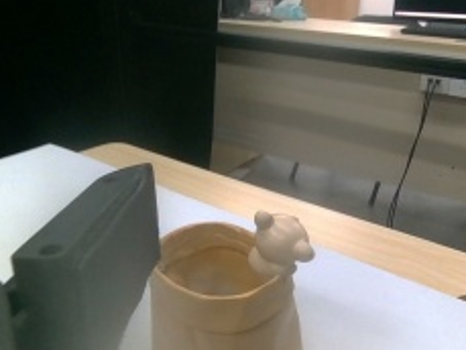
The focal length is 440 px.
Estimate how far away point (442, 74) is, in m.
0.978
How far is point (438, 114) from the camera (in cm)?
136.6
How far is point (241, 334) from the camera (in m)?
0.206
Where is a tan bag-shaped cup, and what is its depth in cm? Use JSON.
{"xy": [224, 318], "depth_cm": 20.1}
